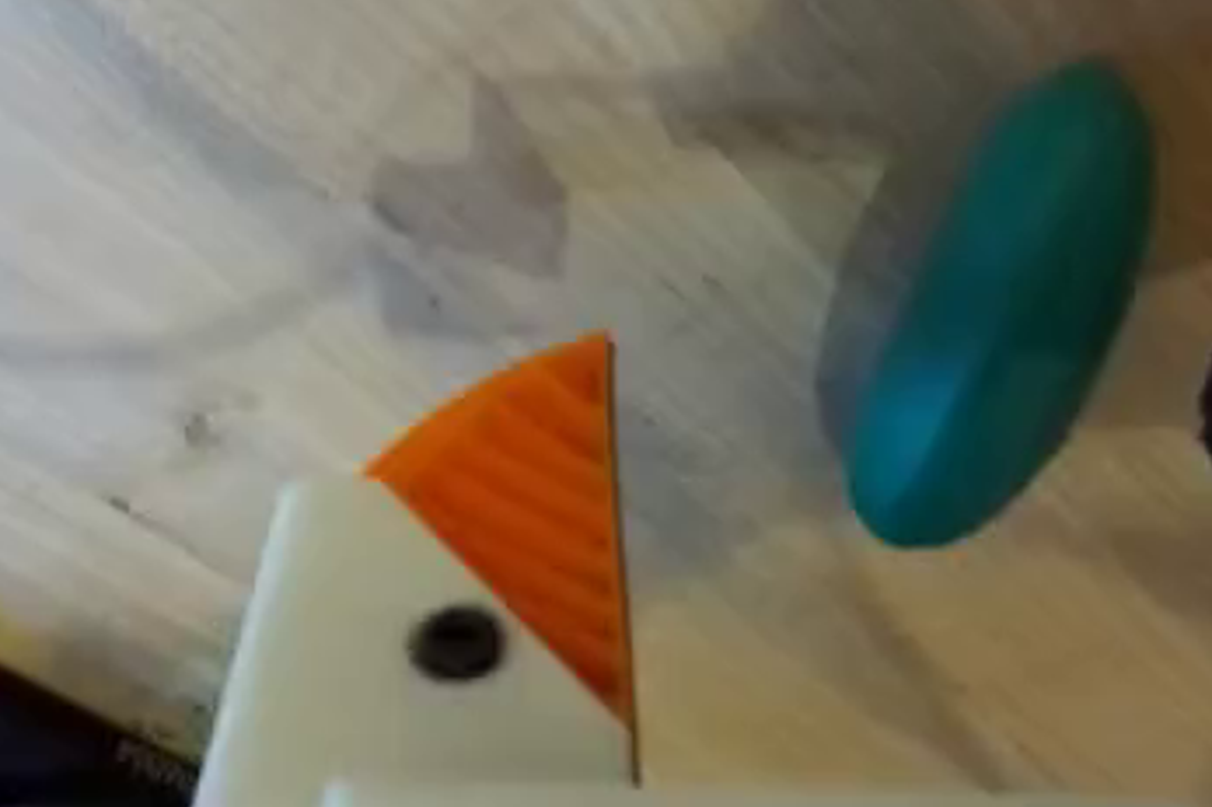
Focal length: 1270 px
What width must the gripper clear to close on the teal vegetable? I need it in m. Number only.
0.03
The teal vegetable, length end to end? I need it in m. Number only.
0.09
